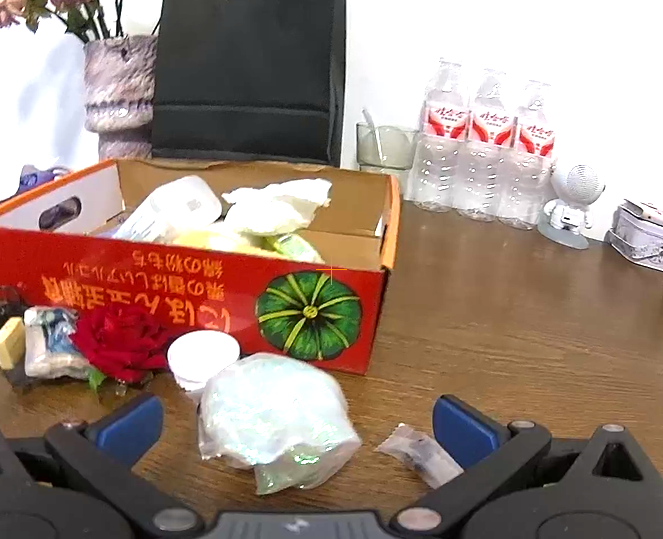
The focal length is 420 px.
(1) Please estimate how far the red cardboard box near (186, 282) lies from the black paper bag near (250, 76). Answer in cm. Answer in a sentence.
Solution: The distance is about 36.3 centimetres.
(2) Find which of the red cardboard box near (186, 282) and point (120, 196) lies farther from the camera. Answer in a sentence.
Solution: The farther one is point (120, 196).
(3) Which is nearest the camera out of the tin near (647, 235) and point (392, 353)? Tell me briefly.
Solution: Point (392, 353), by the look of it.
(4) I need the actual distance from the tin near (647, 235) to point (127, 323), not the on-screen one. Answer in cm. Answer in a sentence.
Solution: My estimate is 64.5 centimetres.
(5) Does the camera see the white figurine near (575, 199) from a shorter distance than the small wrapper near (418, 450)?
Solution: no
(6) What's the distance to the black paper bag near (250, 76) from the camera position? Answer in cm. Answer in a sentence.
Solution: The camera is 48.6 centimetres from the black paper bag near (250, 76).
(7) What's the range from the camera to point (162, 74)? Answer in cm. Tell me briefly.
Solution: Close to 49.9 centimetres.
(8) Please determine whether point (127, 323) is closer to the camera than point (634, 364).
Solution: yes
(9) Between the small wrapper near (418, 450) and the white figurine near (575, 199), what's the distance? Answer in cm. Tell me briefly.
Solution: About 47.5 centimetres apart.
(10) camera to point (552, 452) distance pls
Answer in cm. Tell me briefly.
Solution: 7.9 centimetres, roughly.
